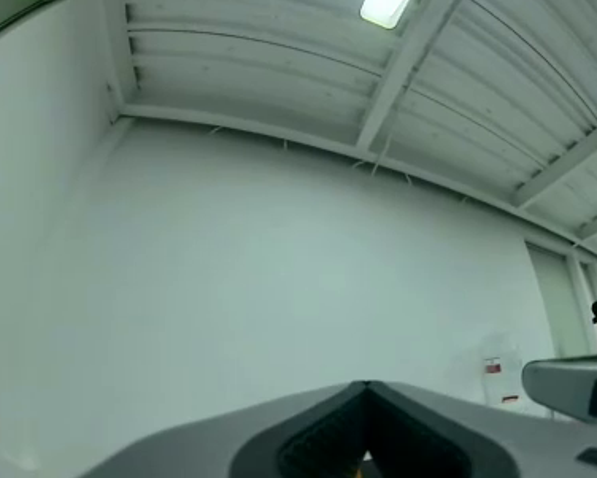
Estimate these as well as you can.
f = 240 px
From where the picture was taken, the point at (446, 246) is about 1.77 m away.
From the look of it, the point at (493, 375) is 1.08 m from the camera.
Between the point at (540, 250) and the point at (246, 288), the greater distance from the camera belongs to the point at (540, 250).
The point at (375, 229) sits 1.72 m from the camera.
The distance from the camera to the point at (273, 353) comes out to 1.19 m.
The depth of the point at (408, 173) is 1.99 m.
